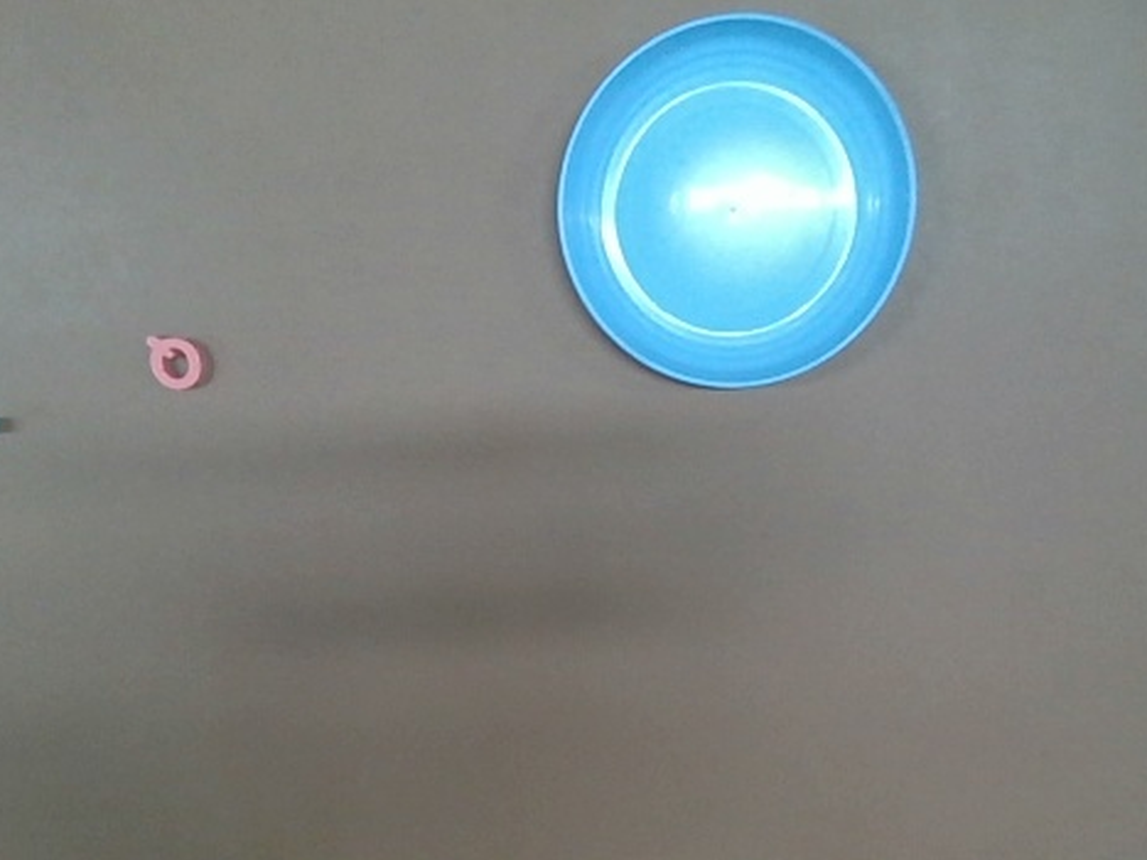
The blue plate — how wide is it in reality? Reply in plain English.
The true width of the blue plate is 19.7 cm.
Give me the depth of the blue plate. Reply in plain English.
Measured from the camera, the blue plate is 53.9 cm away.
